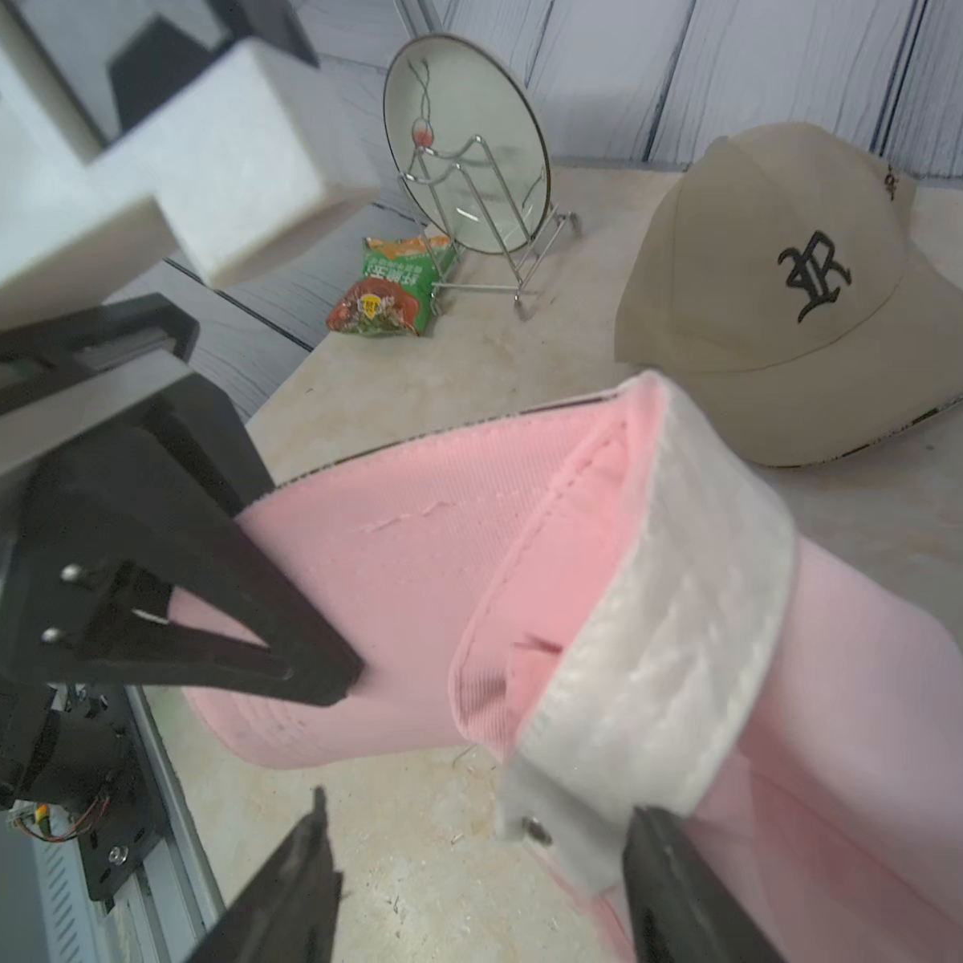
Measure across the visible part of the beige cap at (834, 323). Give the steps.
True span ≈ 20.5 cm
Edges: (668, 193), (943, 409)
Apparent span = √((943 − 668)² + (409 − 193)²) = 350 px
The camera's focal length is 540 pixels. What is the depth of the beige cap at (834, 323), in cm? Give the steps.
Distance = focal length × true span / apparent span = 540 × 20.5 / 350 = 31.6 cm
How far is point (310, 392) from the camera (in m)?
0.623
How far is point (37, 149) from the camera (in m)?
0.088
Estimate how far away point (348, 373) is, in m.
0.608
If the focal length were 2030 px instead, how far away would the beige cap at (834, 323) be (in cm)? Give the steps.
Distance = focal length × true span / apparent span = 2030 × 20.5 / 350 = 118.9 cm
